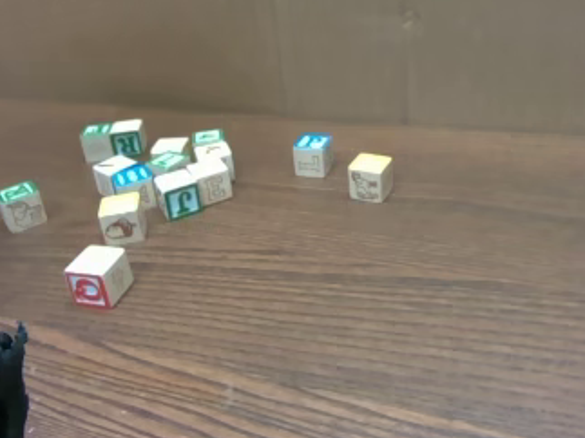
The white cube at (370, 169) sits 39.9 centimetres from the gripper's fingertips.
